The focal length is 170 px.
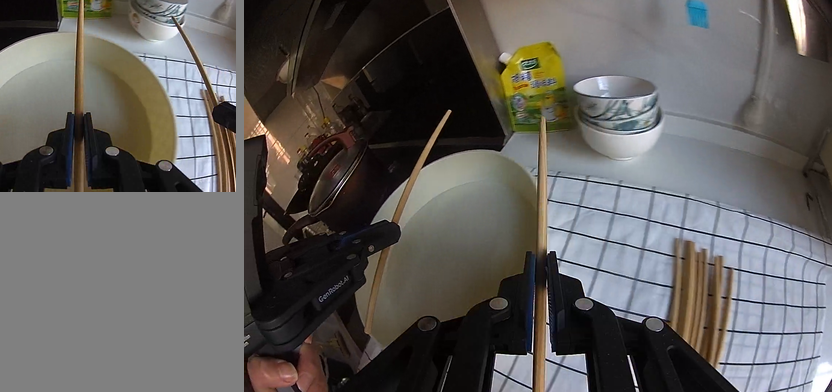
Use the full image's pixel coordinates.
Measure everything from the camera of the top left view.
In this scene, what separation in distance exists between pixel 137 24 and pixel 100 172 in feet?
1.068

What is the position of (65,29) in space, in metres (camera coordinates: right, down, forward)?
(-0.121, -0.157, 0.367)

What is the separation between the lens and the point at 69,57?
0.928 feet

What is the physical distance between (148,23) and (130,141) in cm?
22.3

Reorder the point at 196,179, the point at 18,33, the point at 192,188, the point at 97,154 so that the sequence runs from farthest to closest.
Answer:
the point at 18,33 > the point at 196,179 > the point at 97,154 > the point at 192,188

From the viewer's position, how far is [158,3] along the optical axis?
27.6 centimetres

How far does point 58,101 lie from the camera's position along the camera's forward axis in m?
0.251

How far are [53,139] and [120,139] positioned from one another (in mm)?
166

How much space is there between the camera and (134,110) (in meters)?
0.272

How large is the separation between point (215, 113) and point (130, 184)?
0.136m

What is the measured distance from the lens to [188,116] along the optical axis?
31.4 cm

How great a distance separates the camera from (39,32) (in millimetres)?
348

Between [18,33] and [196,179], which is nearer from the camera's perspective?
[196,179]

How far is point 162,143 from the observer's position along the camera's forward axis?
0.736 feet

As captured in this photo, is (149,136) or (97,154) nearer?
(97,154)

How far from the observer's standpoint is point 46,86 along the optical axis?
257mm

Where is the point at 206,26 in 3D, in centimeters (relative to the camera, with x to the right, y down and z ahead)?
(29.0, -20.1, 46.0)
